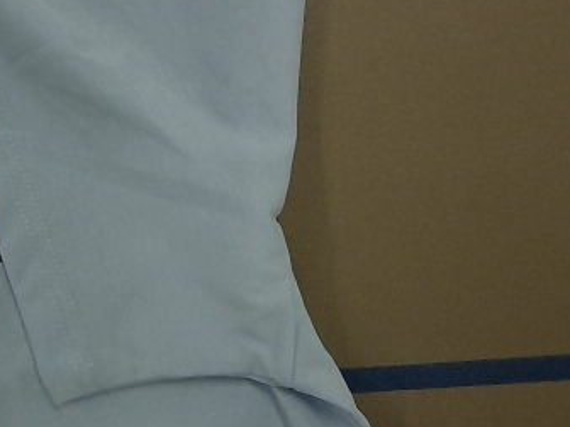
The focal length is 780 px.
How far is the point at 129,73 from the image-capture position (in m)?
0.303

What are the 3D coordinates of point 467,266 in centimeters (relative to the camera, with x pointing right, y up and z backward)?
(7.1, -2.1, -31.8)

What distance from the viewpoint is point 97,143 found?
0.303 m

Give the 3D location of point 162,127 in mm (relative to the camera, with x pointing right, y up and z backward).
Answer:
(-48, 34, -304)

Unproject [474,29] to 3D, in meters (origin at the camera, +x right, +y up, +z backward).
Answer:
(0.074, 0.073, -0.316)

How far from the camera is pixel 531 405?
321 millimetres

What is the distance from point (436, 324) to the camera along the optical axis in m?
0.318

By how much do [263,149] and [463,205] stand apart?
8.2 cm

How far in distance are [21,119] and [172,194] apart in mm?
67

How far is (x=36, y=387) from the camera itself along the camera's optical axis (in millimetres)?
304

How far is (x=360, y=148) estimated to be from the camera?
31.4 centimetres

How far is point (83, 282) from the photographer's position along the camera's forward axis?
0.304 m

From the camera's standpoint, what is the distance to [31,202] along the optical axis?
0.302m

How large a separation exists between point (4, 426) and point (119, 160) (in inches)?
4.50

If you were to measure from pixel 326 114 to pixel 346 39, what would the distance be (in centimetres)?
3.1

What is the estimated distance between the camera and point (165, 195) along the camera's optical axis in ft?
0.999

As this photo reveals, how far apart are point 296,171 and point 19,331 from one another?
0.415 ft

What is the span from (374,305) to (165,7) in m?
0.144
